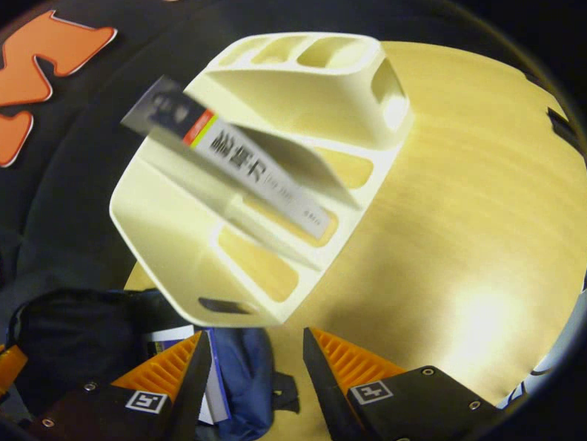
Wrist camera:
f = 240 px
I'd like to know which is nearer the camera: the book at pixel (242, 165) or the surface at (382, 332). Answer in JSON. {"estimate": "book at pixel (242, 165)"}
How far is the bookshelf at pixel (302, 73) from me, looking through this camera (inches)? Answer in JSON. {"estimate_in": 7.6}
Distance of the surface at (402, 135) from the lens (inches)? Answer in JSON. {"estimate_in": 10.3}
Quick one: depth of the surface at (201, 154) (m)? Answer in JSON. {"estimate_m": 0.131}
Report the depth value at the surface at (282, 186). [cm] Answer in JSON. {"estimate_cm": 18.6}
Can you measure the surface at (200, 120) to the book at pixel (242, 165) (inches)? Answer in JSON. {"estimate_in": 1.8}
